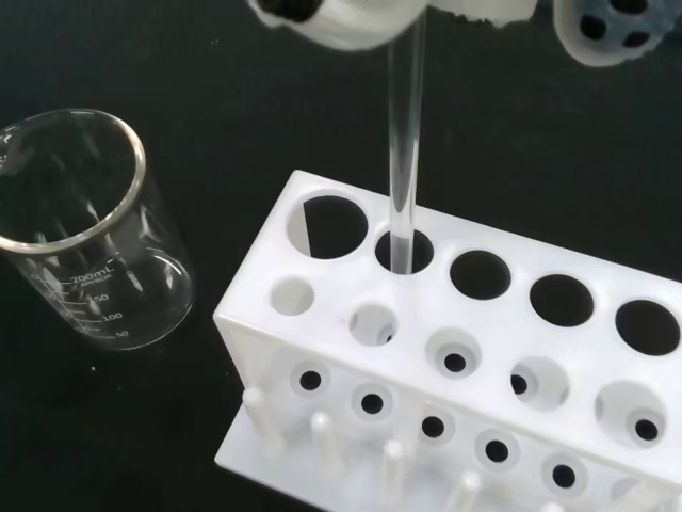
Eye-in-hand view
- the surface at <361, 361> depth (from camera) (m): 0.219
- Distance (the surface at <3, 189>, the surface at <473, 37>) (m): 0.294
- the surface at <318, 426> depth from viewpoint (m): 0.222
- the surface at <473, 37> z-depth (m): 0.423
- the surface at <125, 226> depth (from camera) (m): 0.247
